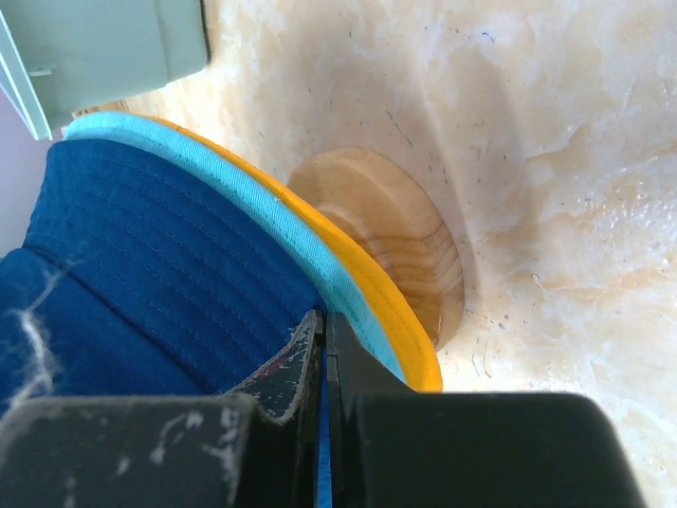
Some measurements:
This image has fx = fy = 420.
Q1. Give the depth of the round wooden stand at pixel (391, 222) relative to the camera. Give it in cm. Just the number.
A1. 22.4

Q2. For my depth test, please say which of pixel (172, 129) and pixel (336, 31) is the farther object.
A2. pixel (336, 31)

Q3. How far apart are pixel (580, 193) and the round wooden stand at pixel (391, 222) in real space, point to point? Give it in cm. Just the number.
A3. 9.1

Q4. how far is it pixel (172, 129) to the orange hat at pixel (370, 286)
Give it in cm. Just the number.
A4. 9.8

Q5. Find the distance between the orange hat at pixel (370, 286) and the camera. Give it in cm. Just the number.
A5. 15.4

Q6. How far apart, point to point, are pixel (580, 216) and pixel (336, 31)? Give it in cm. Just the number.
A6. 15.8

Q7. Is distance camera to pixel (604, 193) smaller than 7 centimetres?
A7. No

